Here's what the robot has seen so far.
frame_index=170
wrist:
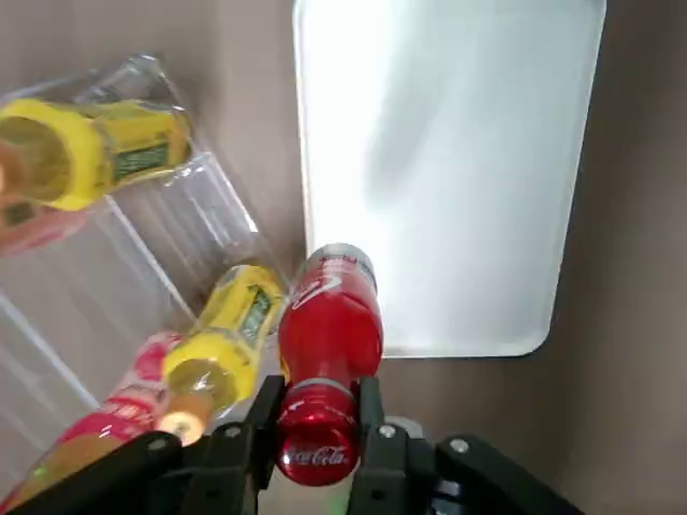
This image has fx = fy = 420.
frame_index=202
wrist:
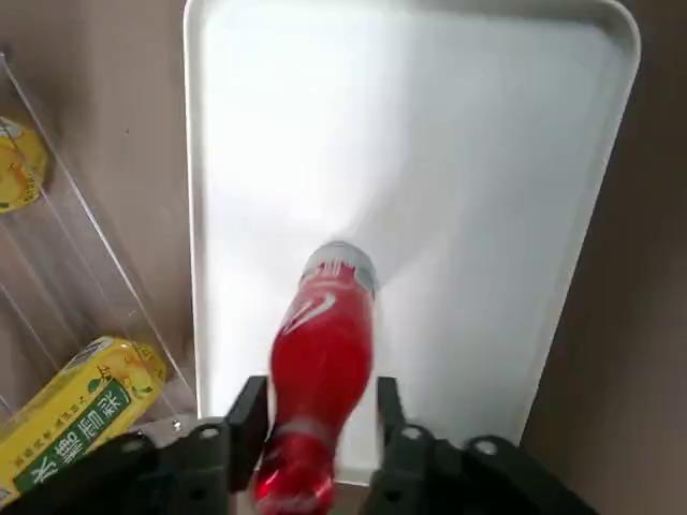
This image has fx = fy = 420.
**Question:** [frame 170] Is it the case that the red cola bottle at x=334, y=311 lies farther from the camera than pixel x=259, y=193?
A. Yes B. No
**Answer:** B

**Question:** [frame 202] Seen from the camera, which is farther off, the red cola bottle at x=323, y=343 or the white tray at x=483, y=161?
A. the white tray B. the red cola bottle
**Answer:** A

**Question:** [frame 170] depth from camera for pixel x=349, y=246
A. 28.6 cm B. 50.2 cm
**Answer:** A

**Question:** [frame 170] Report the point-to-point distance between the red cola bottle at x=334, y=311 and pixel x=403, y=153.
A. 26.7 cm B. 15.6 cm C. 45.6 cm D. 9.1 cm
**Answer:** A

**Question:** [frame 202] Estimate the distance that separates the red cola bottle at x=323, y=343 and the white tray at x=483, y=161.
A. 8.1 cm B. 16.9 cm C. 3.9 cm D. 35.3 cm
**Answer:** B

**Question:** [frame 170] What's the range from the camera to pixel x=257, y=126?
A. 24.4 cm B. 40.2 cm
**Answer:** B

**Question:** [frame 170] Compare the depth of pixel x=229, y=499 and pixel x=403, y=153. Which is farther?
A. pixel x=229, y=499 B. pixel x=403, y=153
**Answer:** B

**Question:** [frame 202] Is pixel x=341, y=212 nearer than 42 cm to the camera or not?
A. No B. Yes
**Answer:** B

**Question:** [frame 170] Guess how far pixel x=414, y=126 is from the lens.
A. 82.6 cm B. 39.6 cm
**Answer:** B

